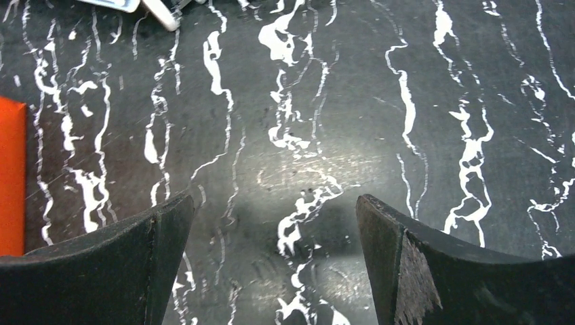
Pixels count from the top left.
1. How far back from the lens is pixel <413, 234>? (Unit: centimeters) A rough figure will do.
9 centimeters
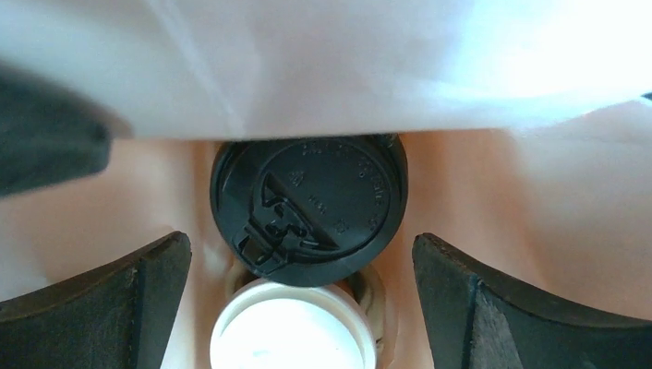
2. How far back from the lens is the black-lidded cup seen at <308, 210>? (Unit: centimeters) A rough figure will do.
14 centimeters
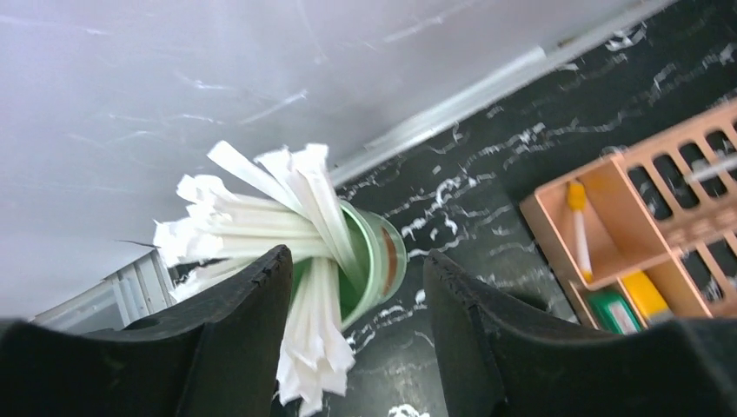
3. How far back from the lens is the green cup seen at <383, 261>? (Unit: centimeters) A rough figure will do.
29 centimeters
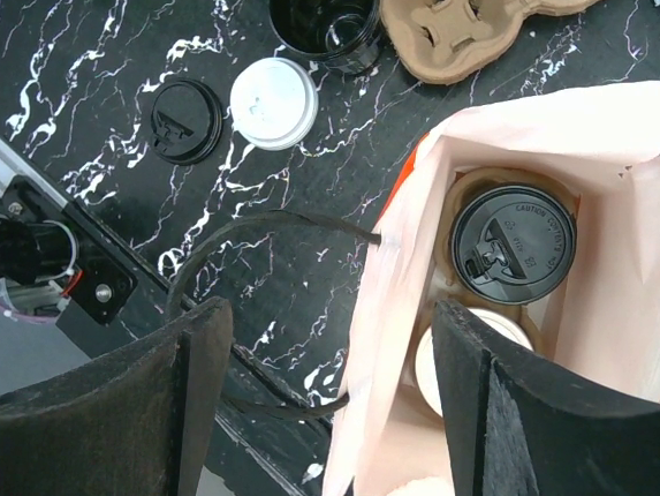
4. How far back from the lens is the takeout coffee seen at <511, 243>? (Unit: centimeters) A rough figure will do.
35 centimeters
